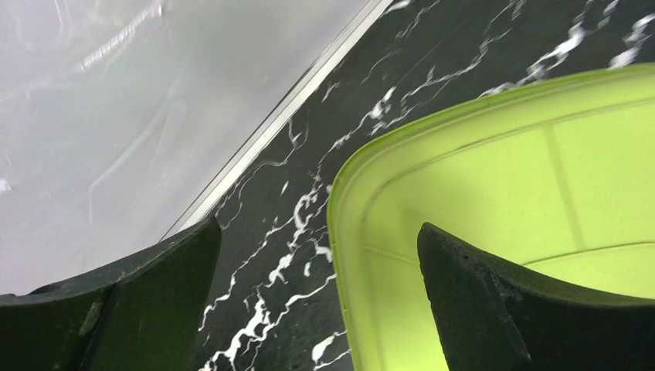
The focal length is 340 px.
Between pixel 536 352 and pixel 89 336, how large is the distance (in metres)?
0.091

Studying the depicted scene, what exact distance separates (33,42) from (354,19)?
0.209 metres

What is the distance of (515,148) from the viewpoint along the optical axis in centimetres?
15.5

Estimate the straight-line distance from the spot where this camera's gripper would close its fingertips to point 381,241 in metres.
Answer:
0.036

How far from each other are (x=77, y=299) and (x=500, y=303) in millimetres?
94

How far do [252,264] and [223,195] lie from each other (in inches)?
2.57

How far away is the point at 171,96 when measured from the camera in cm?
21.1

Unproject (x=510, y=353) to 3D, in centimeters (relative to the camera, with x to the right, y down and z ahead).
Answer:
(4.4, 3.8, 7.6)

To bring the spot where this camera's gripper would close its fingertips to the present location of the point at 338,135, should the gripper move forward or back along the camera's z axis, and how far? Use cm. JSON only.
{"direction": "forward", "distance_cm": 11.6}

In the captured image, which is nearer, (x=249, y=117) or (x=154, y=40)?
(x=154, y=40)

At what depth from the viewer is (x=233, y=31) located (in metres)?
0.208

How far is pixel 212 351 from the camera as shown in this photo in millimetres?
292

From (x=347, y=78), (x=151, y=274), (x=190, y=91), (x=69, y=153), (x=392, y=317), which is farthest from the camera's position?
(x=347, y=78)

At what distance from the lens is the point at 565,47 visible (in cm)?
22.9

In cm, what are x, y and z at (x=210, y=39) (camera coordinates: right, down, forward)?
(-6.7, -9.0, 20.0)

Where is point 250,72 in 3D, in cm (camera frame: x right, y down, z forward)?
(-5.3, -8.7, 24.8)

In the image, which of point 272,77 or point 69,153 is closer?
point 69,153

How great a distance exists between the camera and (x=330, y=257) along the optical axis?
267mm

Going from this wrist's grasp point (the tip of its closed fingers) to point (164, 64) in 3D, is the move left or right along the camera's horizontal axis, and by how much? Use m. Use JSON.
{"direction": "left", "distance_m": 0.088}

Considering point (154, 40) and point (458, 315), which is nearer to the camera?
point (458, 315)

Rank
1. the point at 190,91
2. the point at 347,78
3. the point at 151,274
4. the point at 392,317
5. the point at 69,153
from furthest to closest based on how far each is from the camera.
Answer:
the point at 347,78 > the point at 190,91 > the point at 69,153 > the point at 392,317 > the point at 151,274

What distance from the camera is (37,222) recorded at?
0.682 ft

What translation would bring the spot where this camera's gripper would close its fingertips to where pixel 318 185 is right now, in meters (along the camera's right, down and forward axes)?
(0.000, -0.022, 0.120)

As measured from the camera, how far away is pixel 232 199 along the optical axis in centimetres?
29.0

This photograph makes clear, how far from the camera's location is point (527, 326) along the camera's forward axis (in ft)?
0.230

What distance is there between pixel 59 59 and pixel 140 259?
0.112 m

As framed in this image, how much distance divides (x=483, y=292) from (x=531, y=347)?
2.1 centimetres
